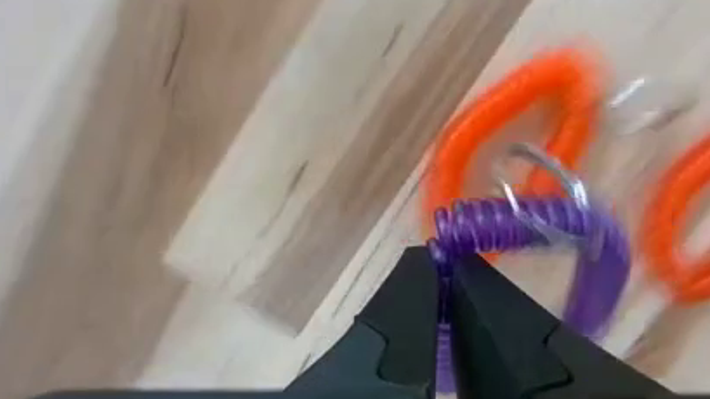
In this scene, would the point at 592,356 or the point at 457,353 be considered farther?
the point at 457,353

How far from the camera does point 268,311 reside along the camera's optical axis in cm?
15.8

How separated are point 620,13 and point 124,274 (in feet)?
0.481

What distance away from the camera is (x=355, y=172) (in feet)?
0.484

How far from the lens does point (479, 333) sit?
0.253ft

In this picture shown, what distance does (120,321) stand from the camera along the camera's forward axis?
160 mm

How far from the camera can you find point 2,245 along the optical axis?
0.154 meters

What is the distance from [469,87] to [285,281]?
0.235 feet

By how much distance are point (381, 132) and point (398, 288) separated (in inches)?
2.61

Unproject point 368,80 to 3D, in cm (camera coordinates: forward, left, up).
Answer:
(14.1, -0.4, 3.0)

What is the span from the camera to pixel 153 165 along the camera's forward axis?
14.8cm

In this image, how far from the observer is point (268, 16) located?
0.451ft

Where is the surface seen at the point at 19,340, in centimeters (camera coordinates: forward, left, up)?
(16.2, 9.2, -3.9)

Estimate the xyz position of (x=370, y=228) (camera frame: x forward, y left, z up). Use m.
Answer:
(0.152, -0.004, -0.008)

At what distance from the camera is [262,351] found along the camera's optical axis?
0.161m

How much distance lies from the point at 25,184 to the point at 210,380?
72mm

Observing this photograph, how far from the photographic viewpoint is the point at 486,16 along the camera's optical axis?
0.447 ft

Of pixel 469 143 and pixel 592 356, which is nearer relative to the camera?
pixel 592 356

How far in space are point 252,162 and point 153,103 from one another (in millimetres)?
28

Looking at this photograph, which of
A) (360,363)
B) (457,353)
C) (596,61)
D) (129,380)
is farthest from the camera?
(129,380)

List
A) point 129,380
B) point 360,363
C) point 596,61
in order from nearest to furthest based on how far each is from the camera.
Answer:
point 360,363 → point 596,61 → point 129,380

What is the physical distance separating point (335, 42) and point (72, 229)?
0.085 m

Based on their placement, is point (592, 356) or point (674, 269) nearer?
point (592, 356)
